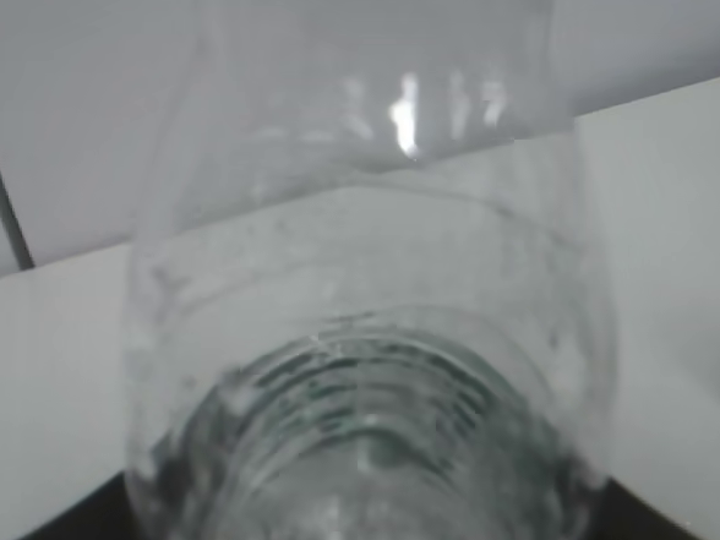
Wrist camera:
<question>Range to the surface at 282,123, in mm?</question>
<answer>397 millimetres</answer>
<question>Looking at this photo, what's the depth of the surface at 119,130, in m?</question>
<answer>0.354 metres</answer>
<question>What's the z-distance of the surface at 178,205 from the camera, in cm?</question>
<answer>35.0 centimetres</answer>
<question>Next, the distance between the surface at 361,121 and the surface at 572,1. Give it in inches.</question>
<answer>8.0 inches</answer>
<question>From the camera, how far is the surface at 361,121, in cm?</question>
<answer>42.1 centimetres</answer>
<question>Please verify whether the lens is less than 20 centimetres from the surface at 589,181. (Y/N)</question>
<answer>N</answer>
